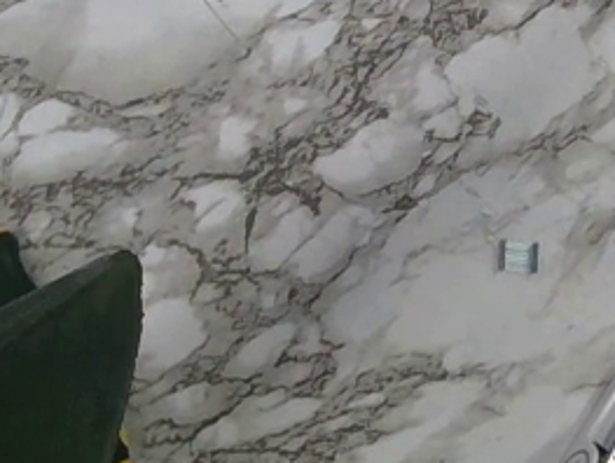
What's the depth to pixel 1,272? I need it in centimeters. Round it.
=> 30 centimeters.
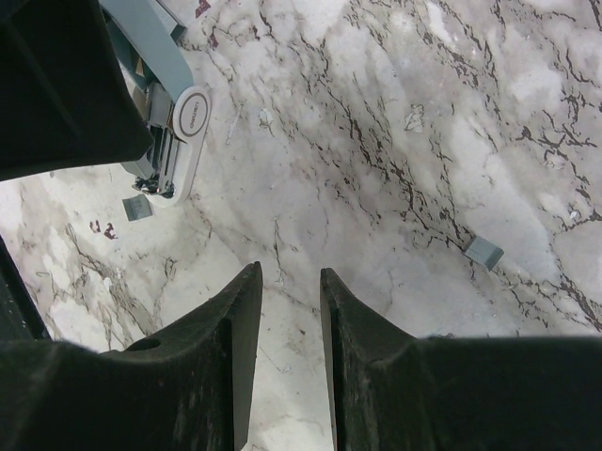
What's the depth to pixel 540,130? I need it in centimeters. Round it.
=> 14 centimeters.
